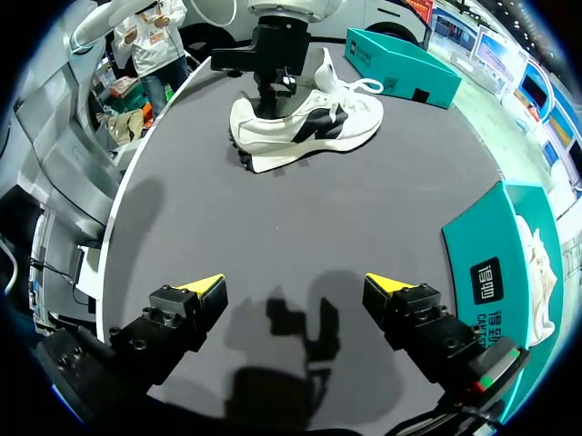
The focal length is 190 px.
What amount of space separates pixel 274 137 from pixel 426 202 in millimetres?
267

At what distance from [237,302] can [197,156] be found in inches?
10.80

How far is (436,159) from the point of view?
0.318 meters

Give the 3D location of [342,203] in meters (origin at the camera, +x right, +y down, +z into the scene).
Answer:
(0.069, -0.009, 0.274)

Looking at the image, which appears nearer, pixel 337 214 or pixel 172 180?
pixel 337 214

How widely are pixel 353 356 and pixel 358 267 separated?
0.118 m

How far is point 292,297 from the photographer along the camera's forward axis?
216mm

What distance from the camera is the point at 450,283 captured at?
0.205 metres

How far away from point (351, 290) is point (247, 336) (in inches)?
5.53

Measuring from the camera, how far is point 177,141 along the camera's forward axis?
1.187 feet

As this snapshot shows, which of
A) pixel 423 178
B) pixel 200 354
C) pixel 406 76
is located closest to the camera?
pixel 200 354

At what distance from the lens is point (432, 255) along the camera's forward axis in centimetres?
22.9

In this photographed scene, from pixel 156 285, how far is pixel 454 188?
54.8cm

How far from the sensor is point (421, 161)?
0.314 meters

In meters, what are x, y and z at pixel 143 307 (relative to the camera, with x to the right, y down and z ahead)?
(-0.235, 0.153, 0.199)

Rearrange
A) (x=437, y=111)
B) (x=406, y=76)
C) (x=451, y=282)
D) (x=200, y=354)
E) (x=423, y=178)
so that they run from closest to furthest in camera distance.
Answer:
(x=200, y=354), (x=451, y=282), (x=423, y=178), (x=406, y=76), (x=437, y=111)

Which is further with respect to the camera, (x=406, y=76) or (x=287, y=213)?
(x=406, y=76)

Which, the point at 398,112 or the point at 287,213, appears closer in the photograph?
the point at 287,213

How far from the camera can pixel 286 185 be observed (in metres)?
0.291

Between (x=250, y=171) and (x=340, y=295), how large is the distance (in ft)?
0.757

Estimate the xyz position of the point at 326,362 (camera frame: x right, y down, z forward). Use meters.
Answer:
(0.038, 0.184, 0.174)

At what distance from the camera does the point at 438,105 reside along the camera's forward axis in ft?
1.402

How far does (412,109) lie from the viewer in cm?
40.6
